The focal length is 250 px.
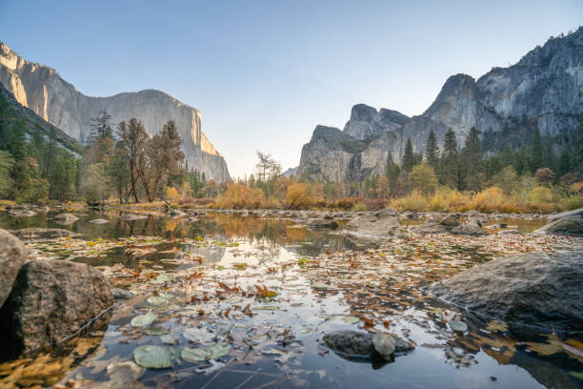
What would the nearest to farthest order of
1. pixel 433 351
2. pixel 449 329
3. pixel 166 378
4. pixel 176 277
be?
pixel 166 378 → pixel 433 351 → pixel 449 329 → pixel 176 277

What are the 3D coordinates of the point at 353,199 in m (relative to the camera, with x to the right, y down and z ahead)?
(9.33, 0.78, 36.84)

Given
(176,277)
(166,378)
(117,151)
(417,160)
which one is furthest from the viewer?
(417,160)

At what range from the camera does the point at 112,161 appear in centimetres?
3447

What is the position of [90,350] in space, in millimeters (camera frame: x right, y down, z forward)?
(-1433, 1108, 1753)

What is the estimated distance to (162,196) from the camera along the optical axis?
113 feet

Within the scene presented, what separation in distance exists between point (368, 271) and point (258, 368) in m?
3.02

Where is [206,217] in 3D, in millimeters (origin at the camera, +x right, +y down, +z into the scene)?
(-5978, 1637, 17281)

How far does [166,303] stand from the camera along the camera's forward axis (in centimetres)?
261

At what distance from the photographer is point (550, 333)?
7.41 ft

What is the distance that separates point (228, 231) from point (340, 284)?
710cm

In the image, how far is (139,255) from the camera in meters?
4.95

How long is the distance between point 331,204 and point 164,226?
2585 centimetres

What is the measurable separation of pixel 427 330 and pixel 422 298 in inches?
35.6

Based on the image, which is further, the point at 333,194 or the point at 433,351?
the point at 333,194

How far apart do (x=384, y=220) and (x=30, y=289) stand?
34.4 ft

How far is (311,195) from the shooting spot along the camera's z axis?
35.7 m

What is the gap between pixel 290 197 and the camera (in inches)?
1284

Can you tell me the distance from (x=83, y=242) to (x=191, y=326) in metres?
5.34

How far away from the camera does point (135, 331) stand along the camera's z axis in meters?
2.02

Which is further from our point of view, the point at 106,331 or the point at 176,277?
the point at 176,277

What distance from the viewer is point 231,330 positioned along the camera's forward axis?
6.76ft
